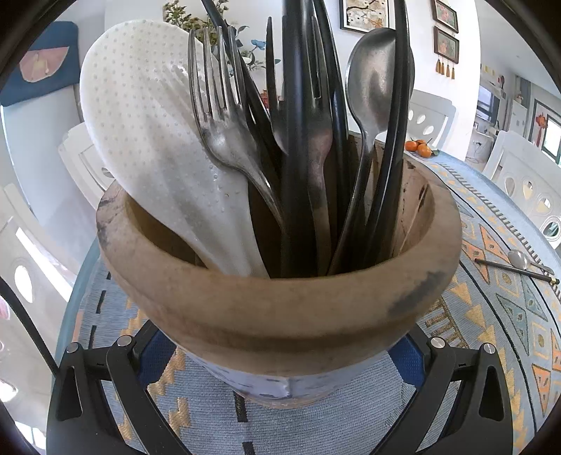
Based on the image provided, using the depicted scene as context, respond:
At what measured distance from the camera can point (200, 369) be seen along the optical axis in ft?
0.376

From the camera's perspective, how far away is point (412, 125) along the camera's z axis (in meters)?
0.683

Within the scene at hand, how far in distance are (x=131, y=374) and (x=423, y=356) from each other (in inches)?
4.34

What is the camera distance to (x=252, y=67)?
681 mm

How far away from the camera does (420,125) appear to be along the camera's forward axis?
0.642 metres

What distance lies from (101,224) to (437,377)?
132mm

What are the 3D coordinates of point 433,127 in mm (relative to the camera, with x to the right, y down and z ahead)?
(560, -391, 583)

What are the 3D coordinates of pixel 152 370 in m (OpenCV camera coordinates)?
(-0.054, 0.057, 0.070)

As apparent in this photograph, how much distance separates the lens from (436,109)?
546mm

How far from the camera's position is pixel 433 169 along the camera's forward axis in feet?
1.108

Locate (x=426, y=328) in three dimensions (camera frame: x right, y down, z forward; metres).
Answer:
(0.108, 0.068, 0.124)

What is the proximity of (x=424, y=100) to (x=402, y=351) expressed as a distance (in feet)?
2.992

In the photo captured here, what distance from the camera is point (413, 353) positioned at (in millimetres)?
70

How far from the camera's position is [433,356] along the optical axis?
0.207 feet

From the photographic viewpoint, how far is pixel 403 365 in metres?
0.075
